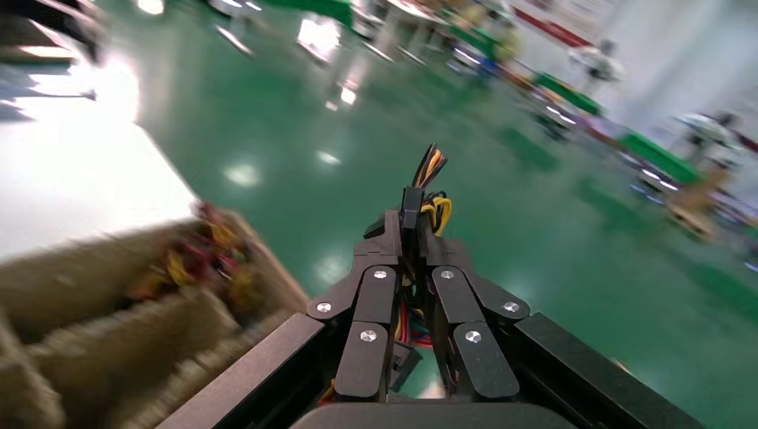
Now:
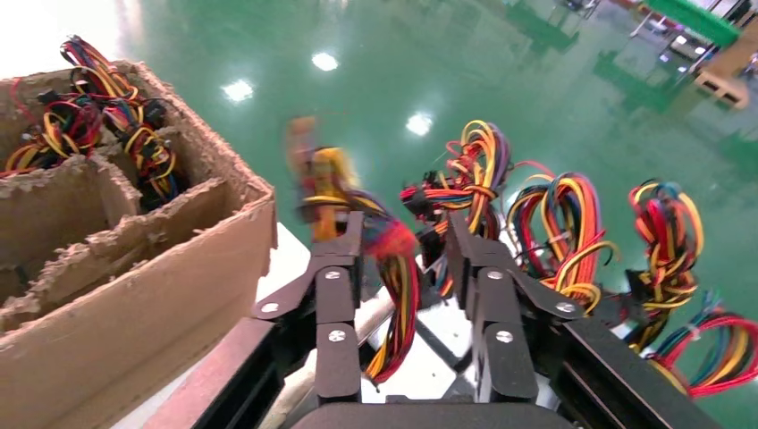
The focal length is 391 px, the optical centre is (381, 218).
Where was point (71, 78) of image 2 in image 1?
[193, 228]
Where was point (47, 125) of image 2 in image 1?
[173, 262]
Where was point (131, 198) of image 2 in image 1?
[226, 324]
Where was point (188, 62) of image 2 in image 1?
[217, 160]
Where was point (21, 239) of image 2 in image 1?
[136, 349]
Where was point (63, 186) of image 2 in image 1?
[178, 311]
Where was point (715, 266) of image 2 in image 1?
[698, 395]
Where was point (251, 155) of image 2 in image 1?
hidden
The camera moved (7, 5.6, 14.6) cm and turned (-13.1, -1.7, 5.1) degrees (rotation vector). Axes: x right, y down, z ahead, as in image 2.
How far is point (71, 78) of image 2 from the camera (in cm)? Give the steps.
In image 1: (193, 228)
Lens distortion: small
With the camera's turn undone = (193, 228) rotated by (13.1, 1.7, -5.1) degrees = (202, 155)
Shift in x = 202 - 71 = 131 px
Pixels from centre = 202 - 381 = -179 px
Depth = (focal length * move right - pixels from centre * move ahead) / shift = (391 * 7 - (-179) * 14.6) / 131 = (2737 - (-2613.4)) / 131 = 5350.4 / 131 = 40.8 cm
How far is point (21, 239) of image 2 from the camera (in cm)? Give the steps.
In image 1: (136, 349)
Lens distortion: small
With the camera's turn undone = (136, 349) rotated by (13.1, 1.7, -5.1) degrees = (172, 273)
Shift in x = 172 - 21 = 151 px
Pixels from centre = 172 - 381 = -209 px
Depth = (focal length * move right - pixels from centre * move ahead) / shift = (391 * 7 - (-209) * 14.6) / 151 = (2737 - (-3051.4)) / 151 = 5788.4 / 151 = 38.3 cm
